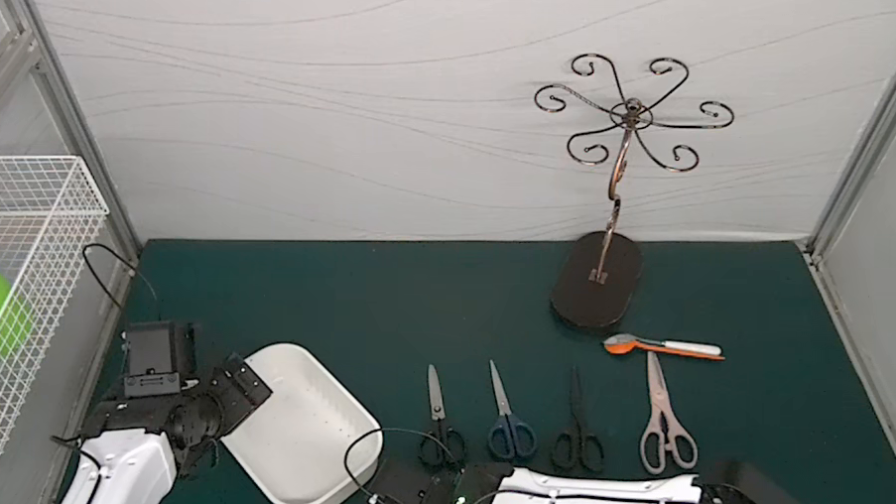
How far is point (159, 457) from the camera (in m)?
0.58
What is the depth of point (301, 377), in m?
1.05
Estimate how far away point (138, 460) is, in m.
0.56
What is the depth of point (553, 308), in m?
1.14
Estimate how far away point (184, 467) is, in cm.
63.5
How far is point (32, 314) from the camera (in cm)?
67.8
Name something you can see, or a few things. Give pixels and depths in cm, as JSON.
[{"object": "brown metal hook stand", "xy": [585, 294], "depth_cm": 117.0}]
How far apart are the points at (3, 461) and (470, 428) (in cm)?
56.1
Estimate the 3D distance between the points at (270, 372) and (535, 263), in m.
0.47
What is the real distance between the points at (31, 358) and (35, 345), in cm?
1.3
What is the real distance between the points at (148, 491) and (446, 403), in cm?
52.4
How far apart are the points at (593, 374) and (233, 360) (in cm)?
52.1
